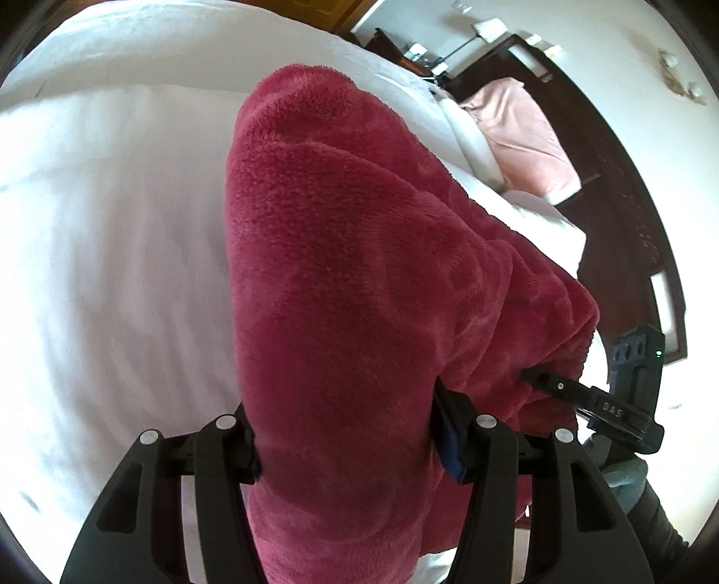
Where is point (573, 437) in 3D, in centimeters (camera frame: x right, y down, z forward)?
(6.9, 4.5, 6.0)

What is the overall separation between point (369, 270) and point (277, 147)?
0.048 meters

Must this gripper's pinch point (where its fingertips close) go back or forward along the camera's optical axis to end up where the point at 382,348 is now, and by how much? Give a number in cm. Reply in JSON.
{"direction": "back", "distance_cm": 5.1}

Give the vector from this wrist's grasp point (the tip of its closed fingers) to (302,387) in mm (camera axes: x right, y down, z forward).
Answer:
(-15, -9, -55)

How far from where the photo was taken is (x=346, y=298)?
0.253 ft

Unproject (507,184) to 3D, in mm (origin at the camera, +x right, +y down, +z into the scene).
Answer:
(648, -487, 1006)

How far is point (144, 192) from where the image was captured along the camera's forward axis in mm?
146

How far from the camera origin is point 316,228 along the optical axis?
0.251 ft

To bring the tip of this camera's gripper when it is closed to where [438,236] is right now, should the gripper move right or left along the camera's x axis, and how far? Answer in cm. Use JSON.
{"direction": "right", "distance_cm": 2.9}

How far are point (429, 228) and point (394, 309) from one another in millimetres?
32

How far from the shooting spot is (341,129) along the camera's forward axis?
0.088m

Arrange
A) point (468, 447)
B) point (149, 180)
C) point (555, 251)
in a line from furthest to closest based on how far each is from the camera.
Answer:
point (555, 251), point (149, 180), point (468, 447)

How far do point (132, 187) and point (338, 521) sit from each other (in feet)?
0.760

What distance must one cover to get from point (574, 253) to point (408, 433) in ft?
3.278

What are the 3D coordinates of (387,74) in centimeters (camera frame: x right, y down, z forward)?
(12.6, -92.8, 88.0)

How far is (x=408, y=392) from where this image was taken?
82mm

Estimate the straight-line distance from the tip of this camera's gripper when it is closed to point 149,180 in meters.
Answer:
0.196

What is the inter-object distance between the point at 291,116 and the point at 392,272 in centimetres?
6.4

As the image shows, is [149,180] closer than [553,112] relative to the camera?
Yes

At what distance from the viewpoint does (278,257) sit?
0.076m

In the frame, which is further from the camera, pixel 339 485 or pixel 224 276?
pixel 224 276

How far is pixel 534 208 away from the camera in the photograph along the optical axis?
2.543ft

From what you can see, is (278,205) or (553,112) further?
(553,112)

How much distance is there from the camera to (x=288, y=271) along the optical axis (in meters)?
0.076

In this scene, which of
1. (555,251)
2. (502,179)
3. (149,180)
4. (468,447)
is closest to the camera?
(468,447)

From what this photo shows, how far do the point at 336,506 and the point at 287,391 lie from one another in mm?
46

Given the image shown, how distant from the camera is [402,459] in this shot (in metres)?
0.083
